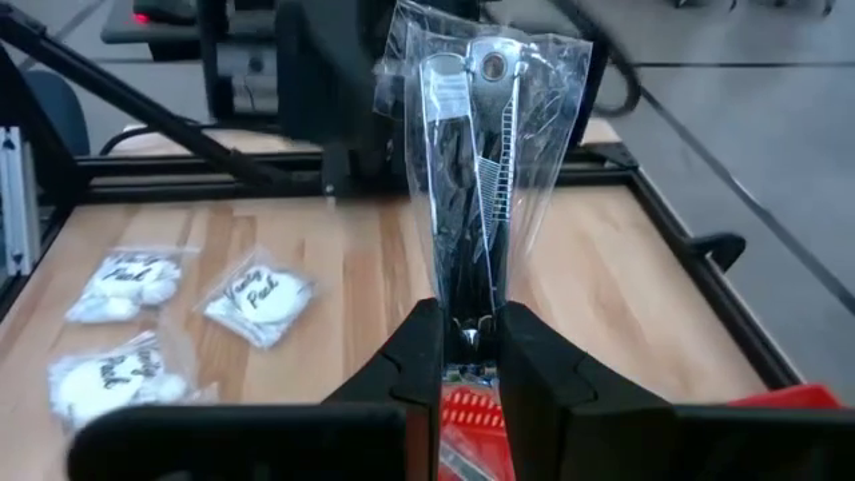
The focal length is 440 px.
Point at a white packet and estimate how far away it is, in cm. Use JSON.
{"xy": [259, 298], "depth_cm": 42.7}
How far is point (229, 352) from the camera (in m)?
0.404
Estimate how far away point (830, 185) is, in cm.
224.6
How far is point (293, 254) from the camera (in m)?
0.493
